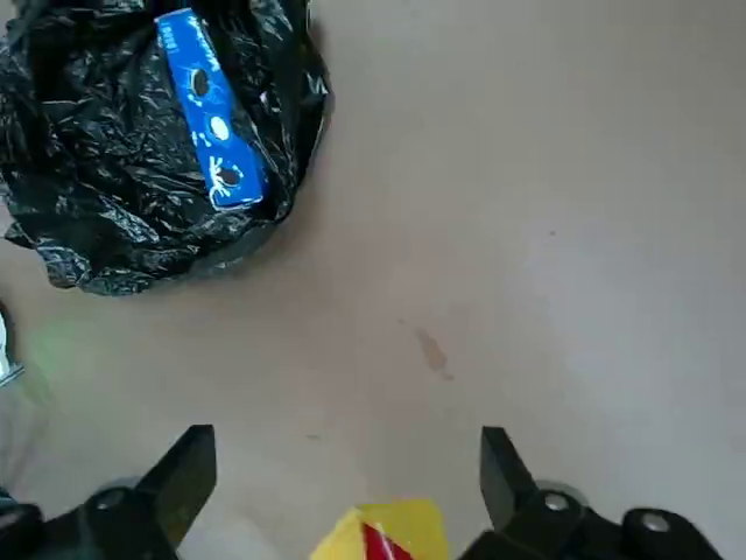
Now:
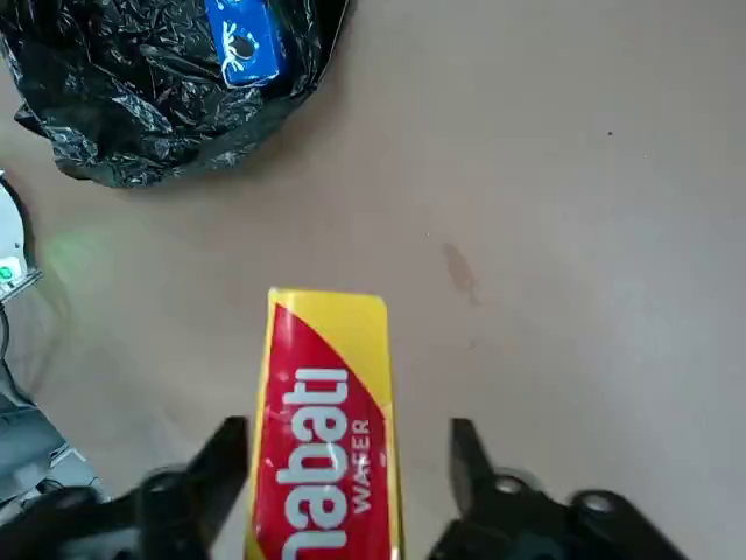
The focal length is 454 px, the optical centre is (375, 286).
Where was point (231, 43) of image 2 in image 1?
[218, 174]
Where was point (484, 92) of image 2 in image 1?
[444, 201]
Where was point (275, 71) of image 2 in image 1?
[259, 196]
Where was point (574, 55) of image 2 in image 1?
[518, 171]
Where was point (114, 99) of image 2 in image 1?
[103, 215]
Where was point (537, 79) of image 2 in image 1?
[489, 191]
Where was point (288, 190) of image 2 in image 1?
[271, 287]
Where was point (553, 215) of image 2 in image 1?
[510, 300]
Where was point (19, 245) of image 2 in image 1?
[1, 346]
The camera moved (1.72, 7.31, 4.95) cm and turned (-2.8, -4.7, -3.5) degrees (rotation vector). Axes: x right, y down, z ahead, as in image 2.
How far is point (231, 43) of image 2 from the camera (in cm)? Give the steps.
Same point in image 1: (218, 174)
Lens distortion: small
Without the rotation = (218, 174) rotated by (2.8, 4.7, 3.5) degrees = (264, 145)
Parallax in y = 145 - 43 = 102 px
Pixels from centre = 145 - 286 = -141 px
Depth = (focal length × move down - pixels from centre × move ahead) / parallax = (454 × 7.31 - (-141) × 4.95) / 102 = (3318.74 - (-697.95)) / 102 = 4016.69 / 102 = 39.4 cm
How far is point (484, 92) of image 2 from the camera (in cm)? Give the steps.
Same point in image 1: (444, 201)
Lens distortion: small
Without the rotation = (444, 201) rotated by (2.8, 4.7, 3.5) degrees = (490, 182)
Parallax in y = 182 - 92 = 90 px
Pixels from centre = 182 - 286 = -104 px
Depth = (focal length × move down - pixels from centre × move ahead) / parallax = (454 × 7.31 - (-104) × 4.95) / 90 = (3318.74 - (-514.8)) / 90 = 3833.54 / 90 = 42.6 cm
